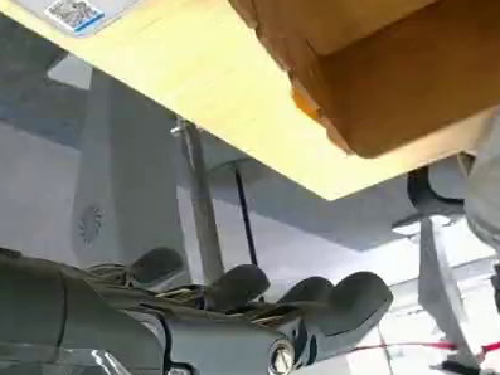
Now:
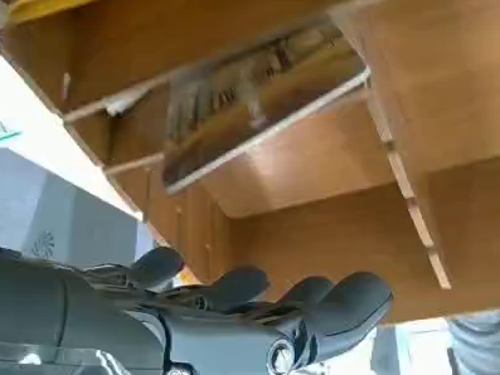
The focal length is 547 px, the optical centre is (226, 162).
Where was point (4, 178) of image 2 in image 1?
[34, 173]
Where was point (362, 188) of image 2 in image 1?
out of view
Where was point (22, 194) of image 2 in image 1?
[53, 186]
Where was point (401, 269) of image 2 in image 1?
out of view
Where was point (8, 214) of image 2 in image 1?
[43, 210]
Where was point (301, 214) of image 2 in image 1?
[395, 33]
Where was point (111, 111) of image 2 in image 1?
out of view
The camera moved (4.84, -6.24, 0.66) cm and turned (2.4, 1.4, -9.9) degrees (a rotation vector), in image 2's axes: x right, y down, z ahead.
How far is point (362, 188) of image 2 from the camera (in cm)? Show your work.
Match in image 1: out of view, so can't triangulate
Depth ~ 25.3 cm
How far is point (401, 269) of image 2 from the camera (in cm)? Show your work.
Match in image 1: out of view, so can't triangulate
Depth ~ 23.1 cm
